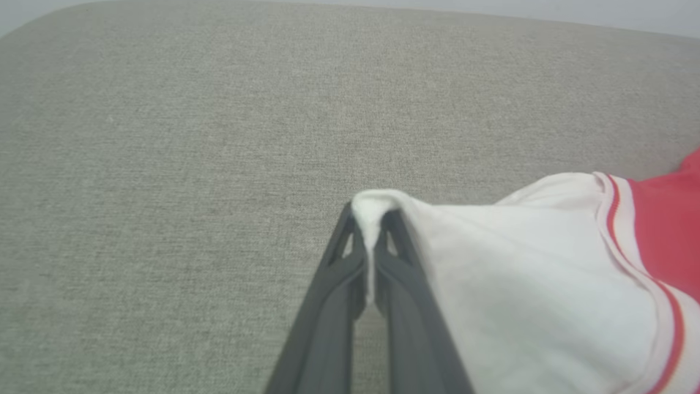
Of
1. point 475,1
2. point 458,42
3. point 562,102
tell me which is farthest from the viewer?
point 475,1

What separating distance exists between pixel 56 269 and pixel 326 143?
0.474 feet

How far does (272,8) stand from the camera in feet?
1.259

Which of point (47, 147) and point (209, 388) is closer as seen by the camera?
point (209, 388)

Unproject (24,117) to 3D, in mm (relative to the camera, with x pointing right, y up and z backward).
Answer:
(-213, 52, -243)

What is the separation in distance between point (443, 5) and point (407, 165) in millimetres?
473

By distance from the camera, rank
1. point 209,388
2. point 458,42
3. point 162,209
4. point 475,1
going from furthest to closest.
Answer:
point 475,1 → point 458,42 → point 162,209 → point 209,388

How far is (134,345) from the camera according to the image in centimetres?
15.1

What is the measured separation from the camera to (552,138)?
22.7 centimetres

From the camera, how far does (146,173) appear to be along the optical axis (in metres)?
0.205

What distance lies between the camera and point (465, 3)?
553 mm

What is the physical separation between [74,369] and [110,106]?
0.558ft

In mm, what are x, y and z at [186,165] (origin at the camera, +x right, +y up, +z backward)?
(-92, 18, -209)

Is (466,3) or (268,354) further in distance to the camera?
(466,3)

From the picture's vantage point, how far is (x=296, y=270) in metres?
0.169

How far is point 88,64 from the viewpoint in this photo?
0.288 m

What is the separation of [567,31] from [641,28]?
14.06 inches

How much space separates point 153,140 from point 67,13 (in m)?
0.291

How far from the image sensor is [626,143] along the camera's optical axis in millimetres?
225

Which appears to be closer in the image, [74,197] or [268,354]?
[268,354]

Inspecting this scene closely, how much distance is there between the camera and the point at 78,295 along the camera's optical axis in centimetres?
16.3

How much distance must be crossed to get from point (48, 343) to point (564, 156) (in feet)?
0.918

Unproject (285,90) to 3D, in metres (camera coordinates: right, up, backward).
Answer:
(-0.046, 0.077, -0.258)
